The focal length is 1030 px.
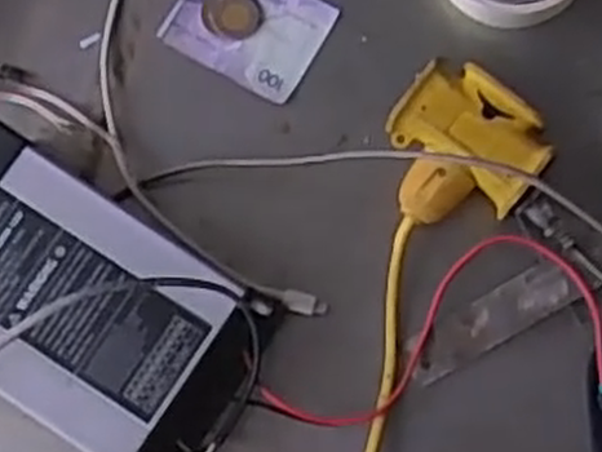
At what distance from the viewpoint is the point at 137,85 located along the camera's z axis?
1.935 feet

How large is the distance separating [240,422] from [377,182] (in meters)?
0.146

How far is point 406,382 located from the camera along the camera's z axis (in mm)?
546

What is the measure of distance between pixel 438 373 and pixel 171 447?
0.144 meters

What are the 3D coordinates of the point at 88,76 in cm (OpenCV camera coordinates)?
(-12.0, -8.5, 59.2)

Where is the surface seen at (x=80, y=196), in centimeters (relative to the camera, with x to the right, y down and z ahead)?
(-11.3, -1.5, 53.8)

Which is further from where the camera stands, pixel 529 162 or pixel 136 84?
pixel 136 84

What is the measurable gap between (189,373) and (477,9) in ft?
0.847

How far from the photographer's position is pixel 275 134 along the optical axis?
1.881 feet

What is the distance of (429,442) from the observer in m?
0.541

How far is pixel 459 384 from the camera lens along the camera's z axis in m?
0.547

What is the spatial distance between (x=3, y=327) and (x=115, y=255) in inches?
2.61

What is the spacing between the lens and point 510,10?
57.3 centimetres

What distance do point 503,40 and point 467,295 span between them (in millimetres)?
153

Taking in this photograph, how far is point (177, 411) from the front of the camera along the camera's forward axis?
20.38 inches

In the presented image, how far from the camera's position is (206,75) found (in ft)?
1.932

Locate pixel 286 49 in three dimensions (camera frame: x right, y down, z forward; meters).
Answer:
(-0.008, -0.101, 0.591)

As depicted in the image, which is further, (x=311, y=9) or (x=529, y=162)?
(x=311, y=9)

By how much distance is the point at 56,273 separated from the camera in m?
0.529

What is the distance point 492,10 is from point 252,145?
0.156 m
